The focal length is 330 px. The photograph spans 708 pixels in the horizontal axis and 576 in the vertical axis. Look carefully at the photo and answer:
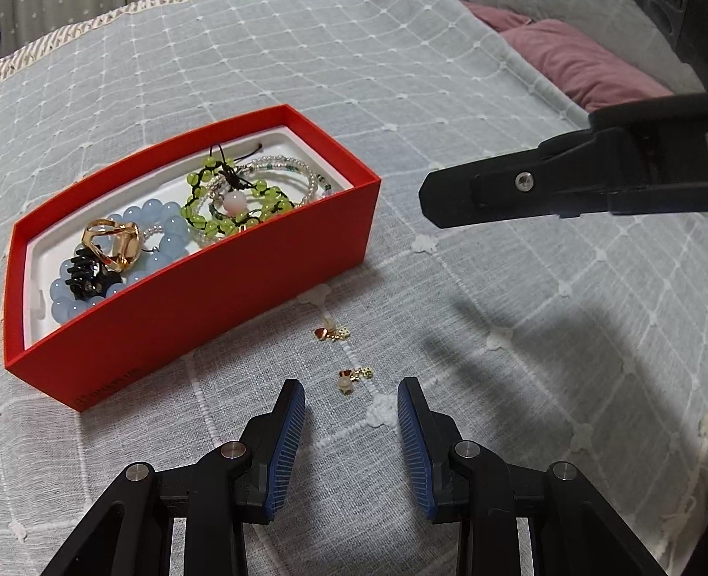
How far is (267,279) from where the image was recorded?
0.138 metres

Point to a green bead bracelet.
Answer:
(230, 208)

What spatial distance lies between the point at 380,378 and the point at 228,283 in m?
0.075

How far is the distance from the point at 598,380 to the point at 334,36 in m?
0.641

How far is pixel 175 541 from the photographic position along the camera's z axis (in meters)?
0.086

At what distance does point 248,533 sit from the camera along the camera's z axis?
97 millimetres

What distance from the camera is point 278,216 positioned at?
115 mm

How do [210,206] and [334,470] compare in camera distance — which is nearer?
[334,470]

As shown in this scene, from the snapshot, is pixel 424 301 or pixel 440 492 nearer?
pixel 440 492

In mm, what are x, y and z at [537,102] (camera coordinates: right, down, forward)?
(286, -309, 394)

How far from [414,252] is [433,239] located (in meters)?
0.018

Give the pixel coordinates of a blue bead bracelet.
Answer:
[170,231]

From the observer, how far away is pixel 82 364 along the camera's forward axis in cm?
9.6

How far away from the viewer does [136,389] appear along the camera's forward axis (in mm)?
124

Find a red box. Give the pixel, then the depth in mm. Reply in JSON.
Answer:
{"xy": [199, 301], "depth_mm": 120}

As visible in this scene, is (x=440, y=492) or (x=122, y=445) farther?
(x=122, y=445)

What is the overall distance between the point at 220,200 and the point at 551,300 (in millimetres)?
192

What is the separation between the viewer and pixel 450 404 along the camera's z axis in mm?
136

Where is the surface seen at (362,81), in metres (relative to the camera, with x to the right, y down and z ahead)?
(0.009, -0.275, 0.354)

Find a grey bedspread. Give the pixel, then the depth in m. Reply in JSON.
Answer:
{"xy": [531, 310], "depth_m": 0.169}

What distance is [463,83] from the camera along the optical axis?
392 millimetres
